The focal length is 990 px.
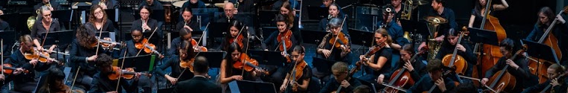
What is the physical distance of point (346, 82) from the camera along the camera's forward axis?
890 cm

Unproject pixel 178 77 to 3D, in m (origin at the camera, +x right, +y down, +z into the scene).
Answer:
(-1.09, 0.33, 10.25)

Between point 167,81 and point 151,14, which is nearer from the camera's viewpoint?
point 167,81

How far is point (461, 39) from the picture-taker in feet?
36.0

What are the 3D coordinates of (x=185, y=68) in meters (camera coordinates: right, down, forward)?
(-1.03, 0.23, 10.30)

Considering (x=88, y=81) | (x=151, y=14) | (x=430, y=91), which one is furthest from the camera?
(x=151, y=14)

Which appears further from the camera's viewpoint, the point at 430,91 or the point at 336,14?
the point at 336,14

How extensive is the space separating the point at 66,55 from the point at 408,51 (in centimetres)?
491

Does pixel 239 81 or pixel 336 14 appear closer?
pixel 239 81

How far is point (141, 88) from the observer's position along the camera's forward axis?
11211 millimetres

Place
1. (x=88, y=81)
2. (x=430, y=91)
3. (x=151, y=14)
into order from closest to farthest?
1. (x=430, y=91)
2. (x=88, y=81)
3. (x=151, y=14)

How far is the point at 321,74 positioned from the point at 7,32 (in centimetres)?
355

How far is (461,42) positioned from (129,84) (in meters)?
3.67

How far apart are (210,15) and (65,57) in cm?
196

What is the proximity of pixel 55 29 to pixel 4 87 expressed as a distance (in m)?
1.82

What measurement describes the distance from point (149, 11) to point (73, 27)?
1.87m

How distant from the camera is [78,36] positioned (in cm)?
1098

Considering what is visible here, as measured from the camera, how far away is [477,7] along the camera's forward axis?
42.1ft

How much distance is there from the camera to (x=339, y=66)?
29.6 ft

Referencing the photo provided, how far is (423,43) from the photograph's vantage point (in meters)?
11.7

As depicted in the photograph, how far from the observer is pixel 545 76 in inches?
405

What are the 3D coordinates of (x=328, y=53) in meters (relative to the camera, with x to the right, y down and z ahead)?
(0.49, 0.07, 11.02)

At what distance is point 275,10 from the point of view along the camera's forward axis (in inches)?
536
